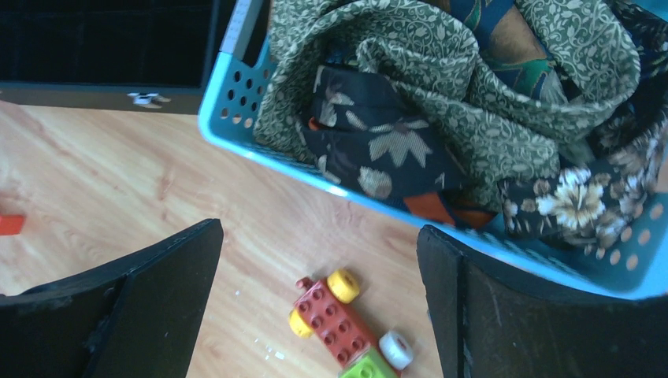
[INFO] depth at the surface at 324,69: 19.8cm
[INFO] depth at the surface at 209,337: 33.3cm
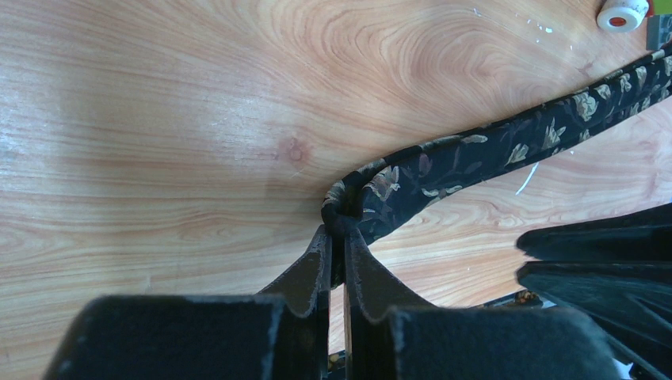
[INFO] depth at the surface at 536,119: 23.0cm
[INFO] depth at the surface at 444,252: 23.3cm
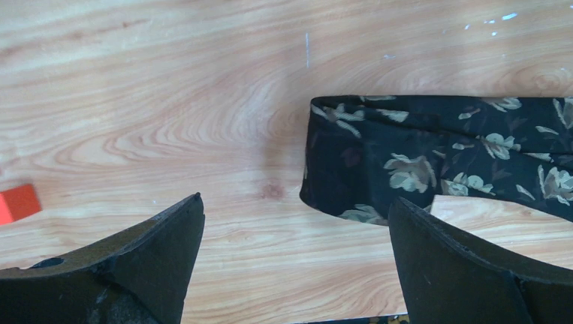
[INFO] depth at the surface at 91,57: 24.1cm
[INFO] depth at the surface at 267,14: 22.1cm
